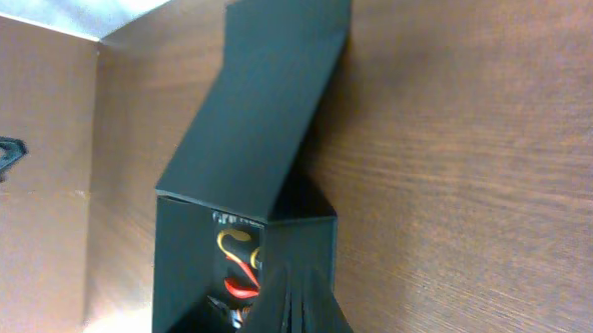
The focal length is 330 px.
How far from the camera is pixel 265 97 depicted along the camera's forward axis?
292mm

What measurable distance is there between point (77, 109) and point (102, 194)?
24.9 centimetres

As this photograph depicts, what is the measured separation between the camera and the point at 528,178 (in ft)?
0.607

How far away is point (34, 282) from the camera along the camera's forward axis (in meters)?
0.836

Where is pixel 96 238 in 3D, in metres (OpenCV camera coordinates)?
(-0.515, 0.186, 0.835)

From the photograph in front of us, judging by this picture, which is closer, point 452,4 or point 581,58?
point 581,58

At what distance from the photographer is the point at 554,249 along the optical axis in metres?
0.176

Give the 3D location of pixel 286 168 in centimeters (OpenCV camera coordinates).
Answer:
(-0.7, 0.1, 23.3)

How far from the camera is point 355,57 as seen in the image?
0.888 feet

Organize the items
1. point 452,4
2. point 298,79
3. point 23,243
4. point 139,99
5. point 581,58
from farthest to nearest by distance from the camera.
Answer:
point 23,243
point 139,99
point 298,79
point 452,4
point 581,58

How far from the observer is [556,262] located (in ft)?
0.578

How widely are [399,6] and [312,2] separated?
0.314 ft

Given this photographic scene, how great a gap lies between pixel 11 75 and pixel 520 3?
990mm

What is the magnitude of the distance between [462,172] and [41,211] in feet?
3.219

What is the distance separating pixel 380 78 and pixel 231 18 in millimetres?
238

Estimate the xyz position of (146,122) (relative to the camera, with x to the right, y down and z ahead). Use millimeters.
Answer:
(-278, -82, 600)

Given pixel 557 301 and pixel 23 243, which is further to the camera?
pixel 23 243

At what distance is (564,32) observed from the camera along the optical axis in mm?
174

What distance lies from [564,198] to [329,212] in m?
0.160

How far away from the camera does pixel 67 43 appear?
819mm

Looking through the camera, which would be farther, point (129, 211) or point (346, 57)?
point (129, 211)

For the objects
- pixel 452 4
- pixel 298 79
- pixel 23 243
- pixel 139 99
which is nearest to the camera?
pixel 452 4

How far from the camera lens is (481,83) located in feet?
0.666
